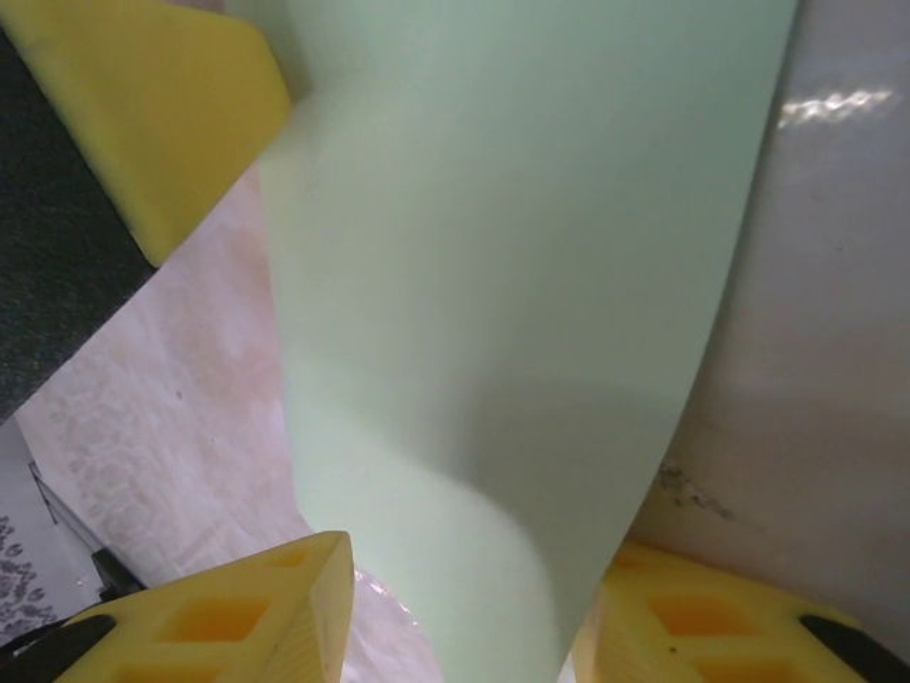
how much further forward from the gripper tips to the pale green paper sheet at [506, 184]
approx. 0.4 inches

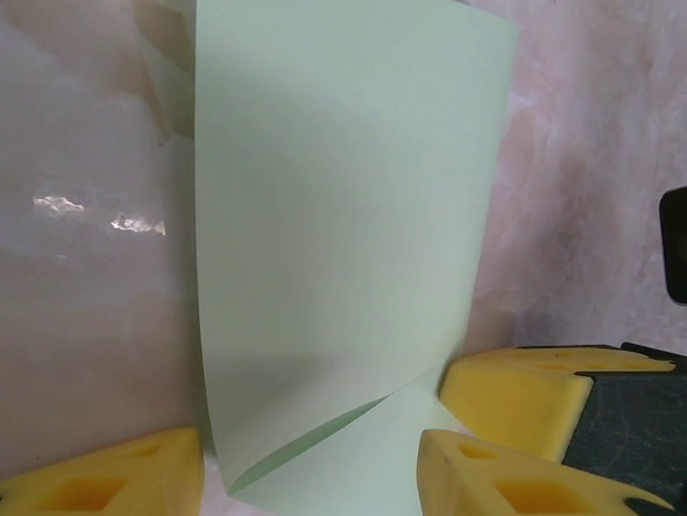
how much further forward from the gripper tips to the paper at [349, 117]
approx. 1.6 inches

